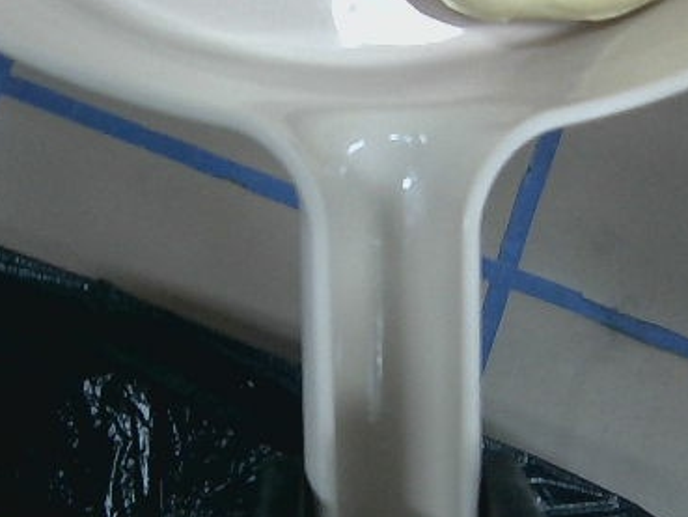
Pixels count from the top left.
As for the point at 386,49 and the point at 252,448, the farther away is the point at 252,448.
The point at 261,443 has a depth from the camera of 334 millimeters.
Of the two, the point at 685,58 and the point at 508,28, the farther is the point at 508,28.
The point at 183,400 is at a depth of 335 millimeters.
As far as I can tell, the point at 321,308 is 146 millimeters from the camera.
